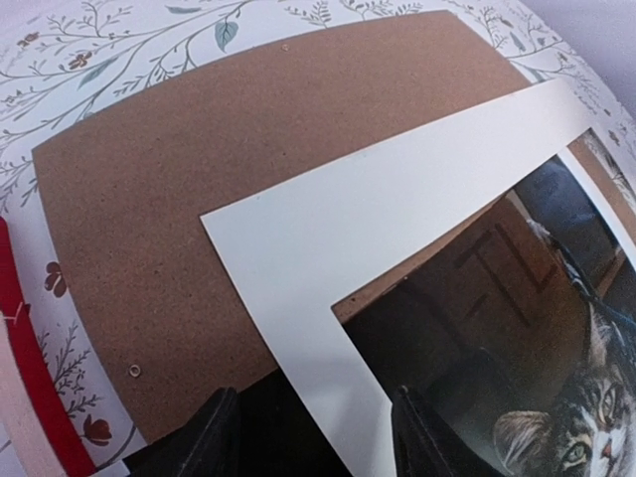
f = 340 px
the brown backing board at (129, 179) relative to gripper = 7.5 centimeters to the left, 5.5 centimeters up, 5.7 centimeters forward
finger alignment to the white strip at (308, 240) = 0.3 centimeters to the left, 3.1 centimeters up
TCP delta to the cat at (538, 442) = 9.6 centimeters to the right, 3.9 centimeters down, 0.6 centimeters back
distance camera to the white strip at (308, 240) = 12.4 centimeters
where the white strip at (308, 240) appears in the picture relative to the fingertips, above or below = above
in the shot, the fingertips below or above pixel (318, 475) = above
